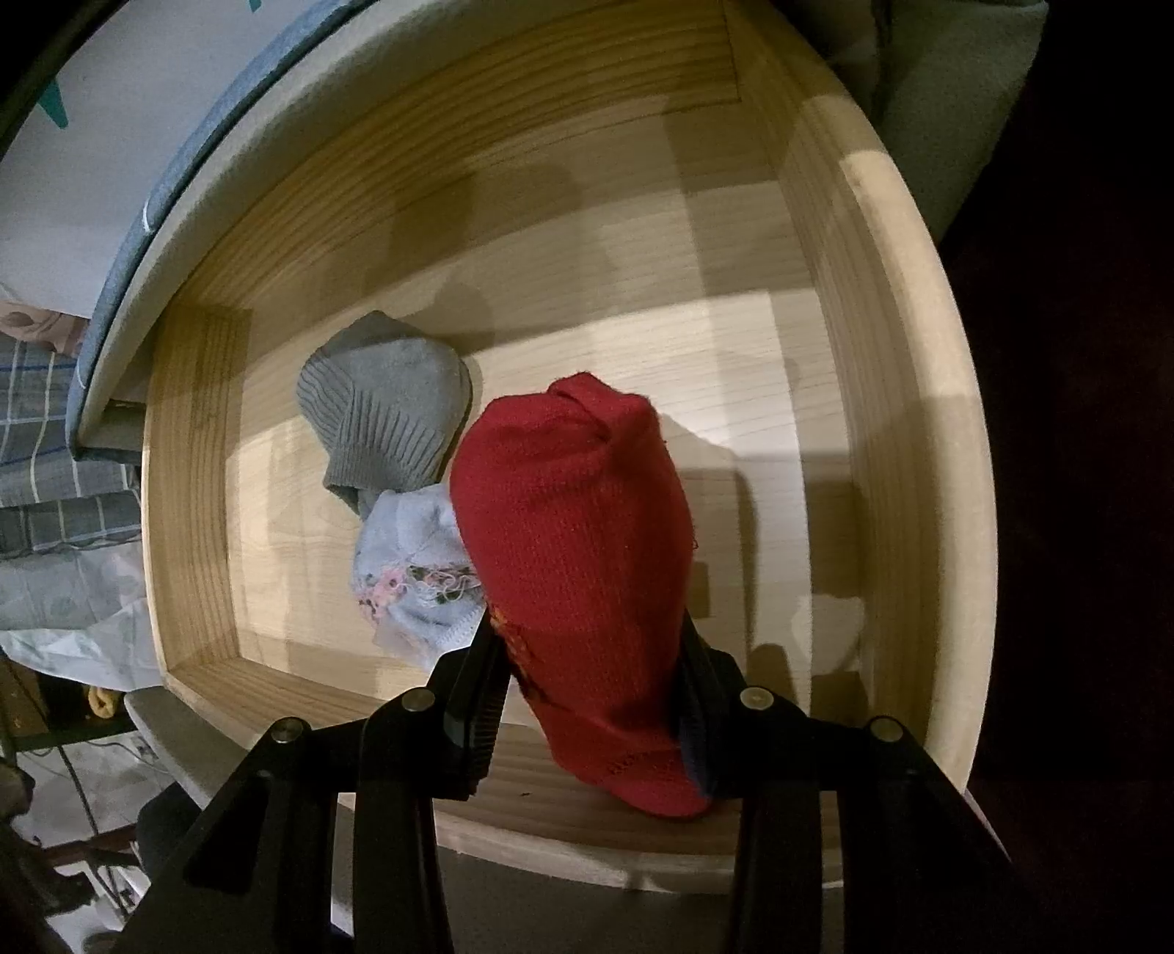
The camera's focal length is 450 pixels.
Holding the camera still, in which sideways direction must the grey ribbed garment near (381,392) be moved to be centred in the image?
right
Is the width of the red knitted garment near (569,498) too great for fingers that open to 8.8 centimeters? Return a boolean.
False
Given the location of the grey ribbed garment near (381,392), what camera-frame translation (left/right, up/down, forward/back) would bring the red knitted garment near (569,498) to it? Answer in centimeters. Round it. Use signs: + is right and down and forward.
(-8, -4, +9)
